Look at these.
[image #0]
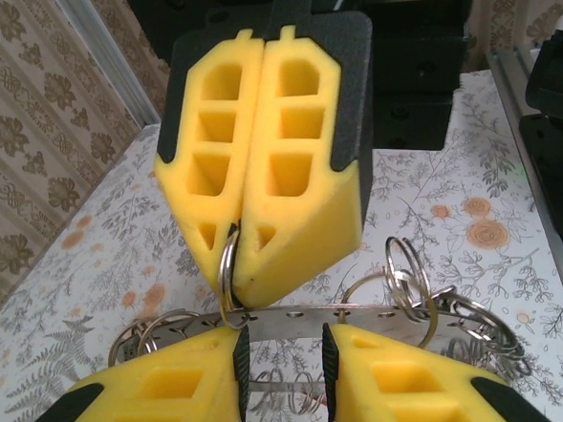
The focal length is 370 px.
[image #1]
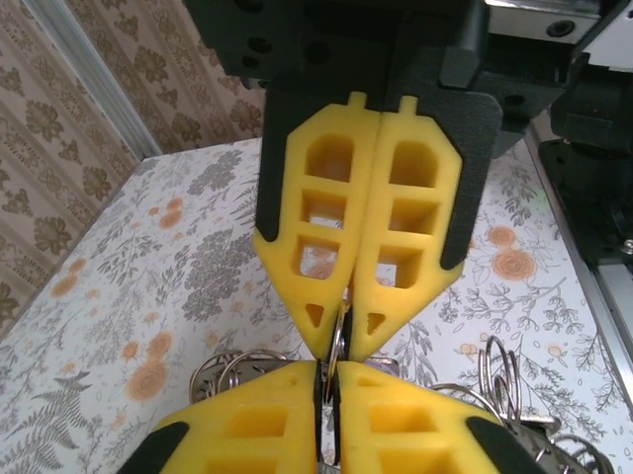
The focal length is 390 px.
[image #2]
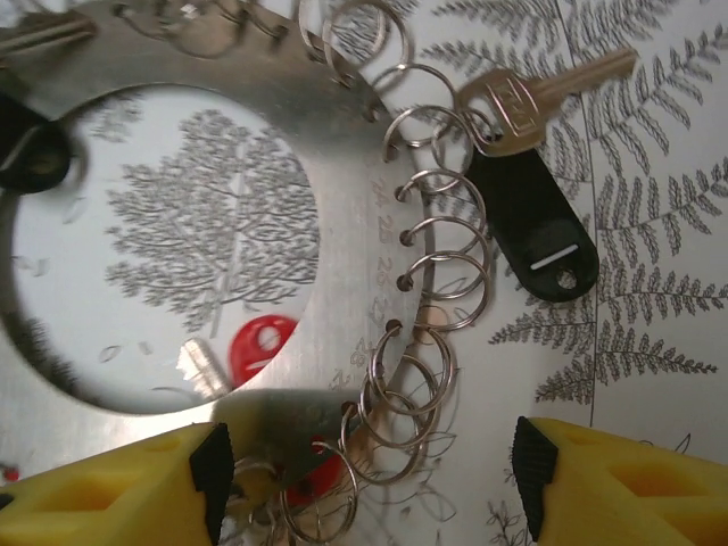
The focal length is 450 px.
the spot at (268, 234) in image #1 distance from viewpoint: 3.7 inches
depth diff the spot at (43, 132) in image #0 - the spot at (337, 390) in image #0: 23.0 inches
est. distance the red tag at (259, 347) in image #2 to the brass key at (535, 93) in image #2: 4.0 inches
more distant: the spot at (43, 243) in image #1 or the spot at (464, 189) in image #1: the spot at (43, 243) in image #1
